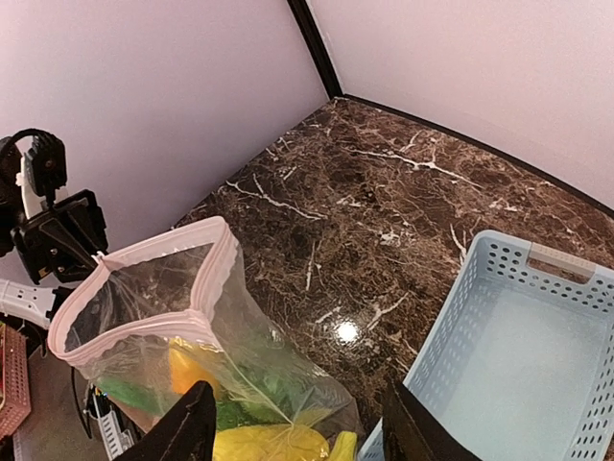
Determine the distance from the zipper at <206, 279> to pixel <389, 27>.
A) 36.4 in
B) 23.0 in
B
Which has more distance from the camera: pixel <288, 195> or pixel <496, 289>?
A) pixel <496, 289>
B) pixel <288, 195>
B
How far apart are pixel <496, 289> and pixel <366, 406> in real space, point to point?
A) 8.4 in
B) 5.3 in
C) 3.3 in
A
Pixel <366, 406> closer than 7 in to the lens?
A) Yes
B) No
B
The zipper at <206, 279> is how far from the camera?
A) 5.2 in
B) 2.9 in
A
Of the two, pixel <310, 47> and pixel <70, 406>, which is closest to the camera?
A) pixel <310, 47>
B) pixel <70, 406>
B
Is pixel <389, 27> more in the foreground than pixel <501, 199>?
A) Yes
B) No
B
